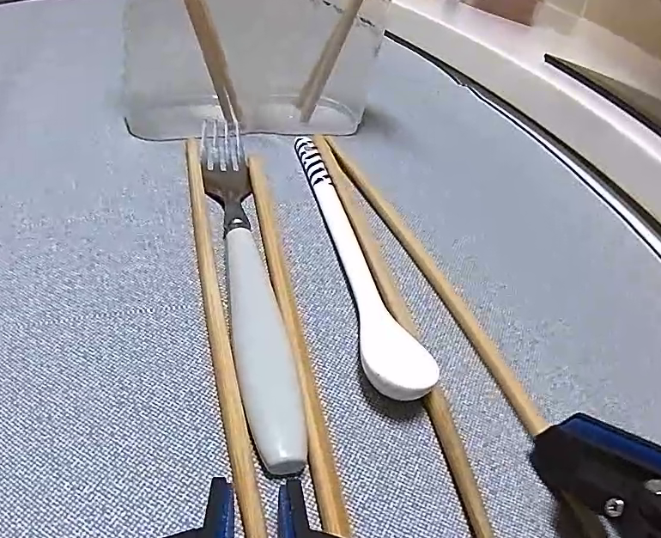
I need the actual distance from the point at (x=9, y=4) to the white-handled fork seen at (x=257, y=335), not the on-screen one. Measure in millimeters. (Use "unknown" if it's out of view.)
668 mm.
